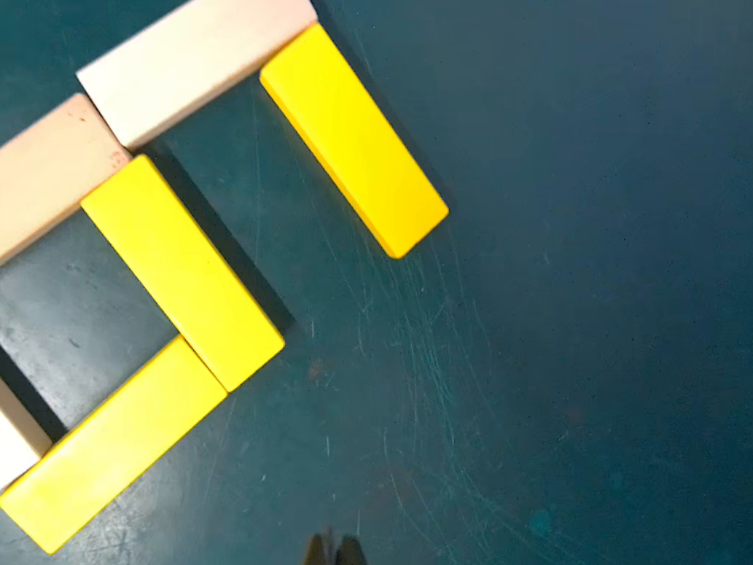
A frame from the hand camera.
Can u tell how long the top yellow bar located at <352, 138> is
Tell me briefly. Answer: Taking its longest dimension, the top yellow bar located at <352, 138> measures about 92 millimetres.
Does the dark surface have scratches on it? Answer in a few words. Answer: Yes, it does.
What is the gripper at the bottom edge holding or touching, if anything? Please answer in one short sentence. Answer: The gripper doesn't appear to be holding or touching anything.
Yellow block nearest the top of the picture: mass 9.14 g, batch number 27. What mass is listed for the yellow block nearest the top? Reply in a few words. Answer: 9.14 g
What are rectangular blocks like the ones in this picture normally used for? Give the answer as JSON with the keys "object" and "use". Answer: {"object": "rectangular blocks", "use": "building and stacking, usually as toys"}
